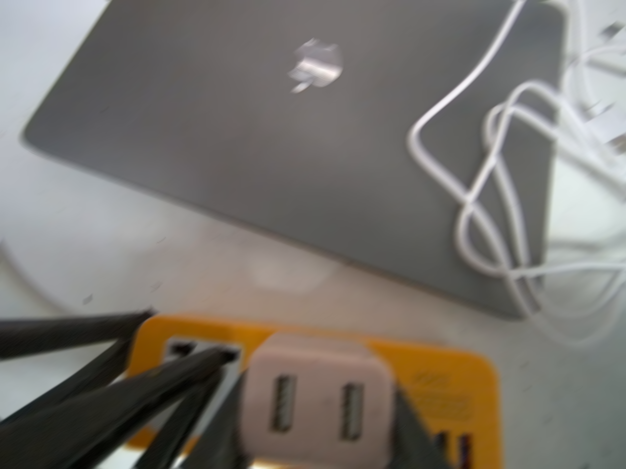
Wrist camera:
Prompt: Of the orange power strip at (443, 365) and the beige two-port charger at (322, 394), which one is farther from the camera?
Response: the orange power strip

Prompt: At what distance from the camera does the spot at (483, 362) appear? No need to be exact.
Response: 108 mm

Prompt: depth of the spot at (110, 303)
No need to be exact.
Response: 143 mm

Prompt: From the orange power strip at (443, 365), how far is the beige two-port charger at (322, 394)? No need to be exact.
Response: 63 mm

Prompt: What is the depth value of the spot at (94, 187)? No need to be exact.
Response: 159 mm

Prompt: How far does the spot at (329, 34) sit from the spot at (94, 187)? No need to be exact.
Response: 175 mm

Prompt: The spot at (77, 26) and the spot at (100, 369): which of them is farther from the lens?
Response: the spot at (77, 26)

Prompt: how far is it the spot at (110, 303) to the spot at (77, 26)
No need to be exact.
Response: 190 mm

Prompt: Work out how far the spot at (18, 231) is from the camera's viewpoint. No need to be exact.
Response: 152 mm

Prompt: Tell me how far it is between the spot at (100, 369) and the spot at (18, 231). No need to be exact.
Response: 107 mm

